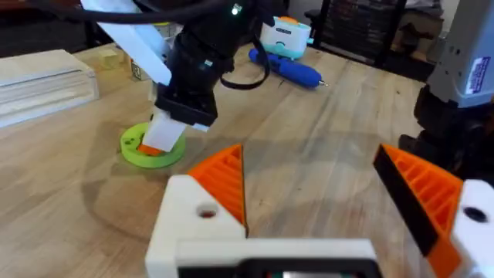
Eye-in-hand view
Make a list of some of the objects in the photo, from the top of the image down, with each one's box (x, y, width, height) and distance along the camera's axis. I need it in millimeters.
- black mesh chair: [306, 0, 101, 66]; 1619 mm
- light blue toy: [260, 17, 53, 42]; 766 mm
- blue electric screwdriver: [249, 49, 80, 39]; 656 mm
- small wooden block: [98, 49, 22, 21]; 580 mm
- white paper towel stack: [0, 50, 99, 77]; 429 mm
- small wooden block: [130, 60, 21, 21]; 565 mm
- green tape roll: [120, 123, 66, 45]; 397 mm

